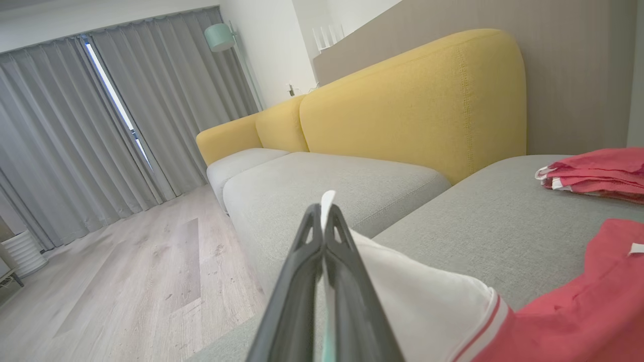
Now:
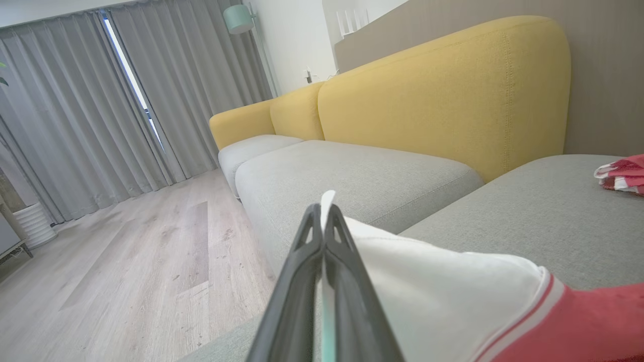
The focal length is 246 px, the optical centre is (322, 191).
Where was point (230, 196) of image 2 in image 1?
[220, 211]
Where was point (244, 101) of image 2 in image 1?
[230, 116]
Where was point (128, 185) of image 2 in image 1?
[117, 207]
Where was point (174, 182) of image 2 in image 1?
[164, 200]
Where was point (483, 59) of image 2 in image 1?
[441, 73]
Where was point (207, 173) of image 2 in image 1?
[197, 189]
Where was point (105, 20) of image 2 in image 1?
[87, 44]
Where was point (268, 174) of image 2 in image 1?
[253, 189]
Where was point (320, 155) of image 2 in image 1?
[302, 167]
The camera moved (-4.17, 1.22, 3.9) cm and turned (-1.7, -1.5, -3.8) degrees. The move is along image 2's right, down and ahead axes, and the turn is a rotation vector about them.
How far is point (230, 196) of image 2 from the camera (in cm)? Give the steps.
Same point in image 1: (220, 211)
Lens distortion: small
Corrected for the turn = (220, 211) rotated by (1.7, 1.5, 3.8) degrees = (227, 197)
Parallax in x = 227 − 230 = -3 px, too small to triangulate
Depth by eye ≈ 202.0 cm
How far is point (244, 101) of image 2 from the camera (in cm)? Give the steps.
Same point in image 1: (230, 116)
Lens distortion: small
Corrected for the turn = (230, 116) rotated by (1.7, 1.5, 3.8) degrees = (242, 103)
Parallax in x = 242 − 244 = -2 px, too small to triangulate
Depth by eye ≈ 320.7 cm
